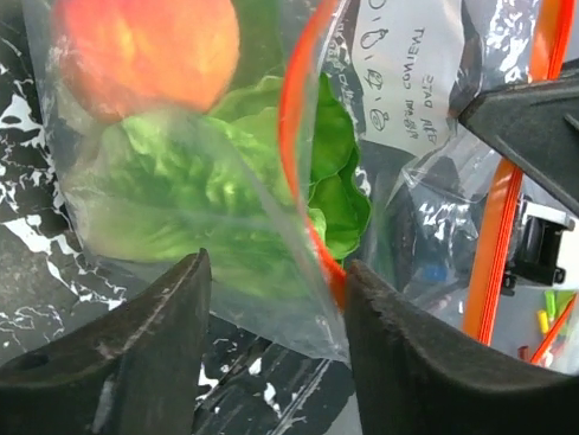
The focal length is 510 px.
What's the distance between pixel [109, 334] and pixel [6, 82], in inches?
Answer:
10.0
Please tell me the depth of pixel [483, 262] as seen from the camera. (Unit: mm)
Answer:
195
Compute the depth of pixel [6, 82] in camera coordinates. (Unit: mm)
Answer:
284
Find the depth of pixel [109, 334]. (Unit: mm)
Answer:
87
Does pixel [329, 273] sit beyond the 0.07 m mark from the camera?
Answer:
yes
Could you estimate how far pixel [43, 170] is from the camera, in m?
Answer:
0.301
